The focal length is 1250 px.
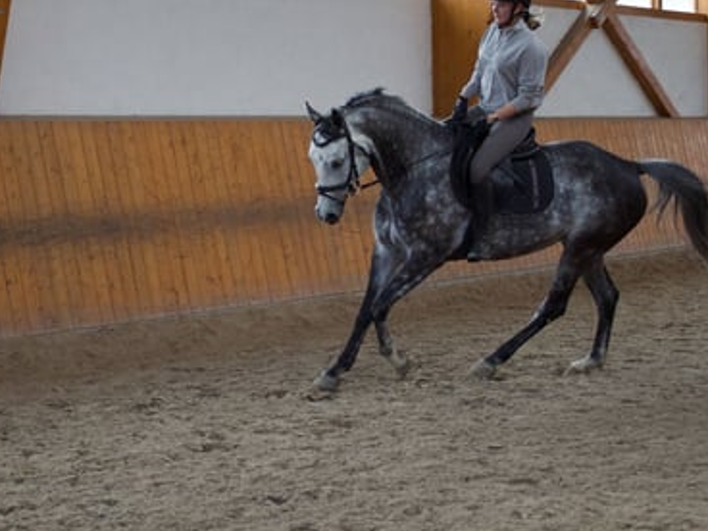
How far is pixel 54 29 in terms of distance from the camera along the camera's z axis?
11.0 m

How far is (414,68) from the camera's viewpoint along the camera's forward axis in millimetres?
14565

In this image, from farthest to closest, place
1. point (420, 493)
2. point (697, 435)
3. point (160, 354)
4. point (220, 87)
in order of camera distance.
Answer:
point (220, 87)
point (160, 354)
point (697, 435)
point (420, 493)

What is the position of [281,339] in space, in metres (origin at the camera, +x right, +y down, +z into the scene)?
(-0.50, 0.51, 8.66)

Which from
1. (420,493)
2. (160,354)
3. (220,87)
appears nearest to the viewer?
(420,493)

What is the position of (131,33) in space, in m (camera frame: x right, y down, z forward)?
(-2.09, -2.18, 11.62)

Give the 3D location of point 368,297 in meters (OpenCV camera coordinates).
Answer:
(0.08, 0.17, 6.83)

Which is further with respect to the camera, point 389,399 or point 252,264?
point 252,264

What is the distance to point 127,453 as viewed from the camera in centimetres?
539

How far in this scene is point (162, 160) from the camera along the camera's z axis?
8.78 meters

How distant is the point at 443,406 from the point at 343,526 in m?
2.16

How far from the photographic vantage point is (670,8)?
753 inches

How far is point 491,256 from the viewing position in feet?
23.5

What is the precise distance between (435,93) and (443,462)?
10.1 metres

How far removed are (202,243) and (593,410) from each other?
11.8 feet

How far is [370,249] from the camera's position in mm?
10102

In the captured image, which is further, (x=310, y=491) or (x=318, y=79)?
(x=318, y=79)

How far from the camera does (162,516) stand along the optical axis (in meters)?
4.36

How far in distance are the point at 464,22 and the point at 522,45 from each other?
25.8ft

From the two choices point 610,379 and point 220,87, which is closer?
point 610,379

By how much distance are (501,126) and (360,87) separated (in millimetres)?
7144

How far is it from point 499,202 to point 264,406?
1.76 m

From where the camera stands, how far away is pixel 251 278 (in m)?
9.15
